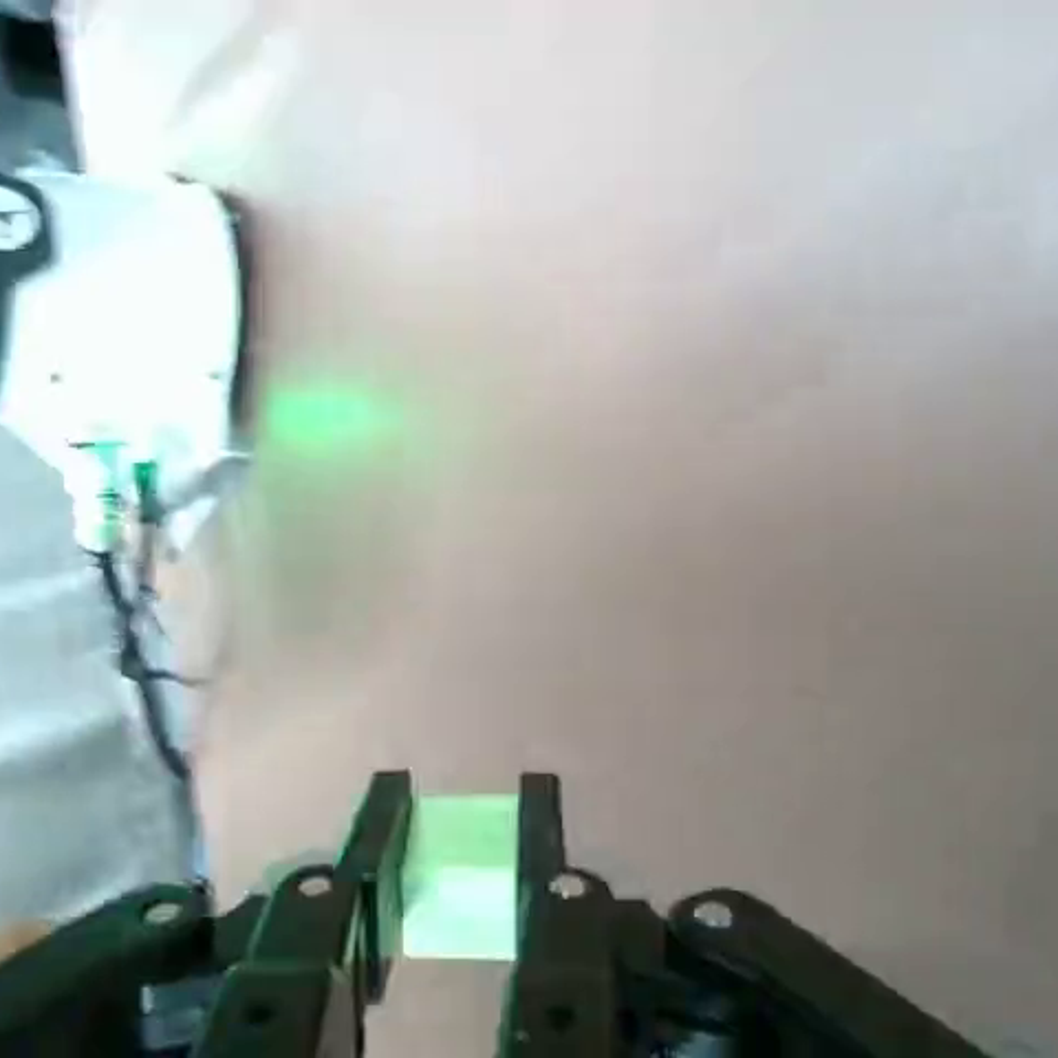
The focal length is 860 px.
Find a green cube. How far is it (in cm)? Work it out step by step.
Position in the image: (461, 887)
Edges: (458, 959), (461, 795)
Apparent span = √((461 − 458)² + (959 − 795)²) = 164 px
Real span ≈ 2.6 cm
Depth = focal length × real span / apparent span = 860 × 2.6 / 164 = 13.6 cm
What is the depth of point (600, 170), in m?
0.253
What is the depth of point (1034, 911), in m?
0.169
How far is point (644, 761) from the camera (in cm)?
25.0
